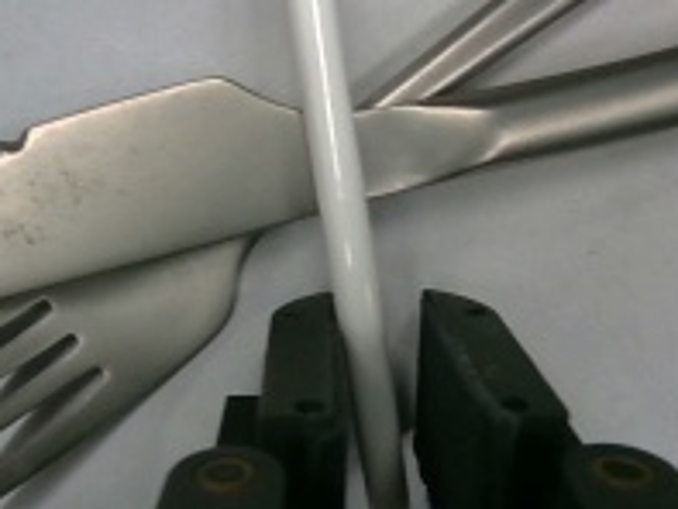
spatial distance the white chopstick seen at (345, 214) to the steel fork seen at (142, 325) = 3.2 centimetres.
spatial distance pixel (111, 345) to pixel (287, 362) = 3.4 centimetres.
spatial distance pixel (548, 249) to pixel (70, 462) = 7.7 centimetres.
